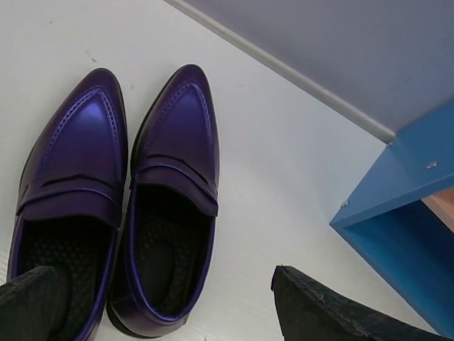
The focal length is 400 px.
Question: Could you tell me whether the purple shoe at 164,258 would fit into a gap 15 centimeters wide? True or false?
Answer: True.

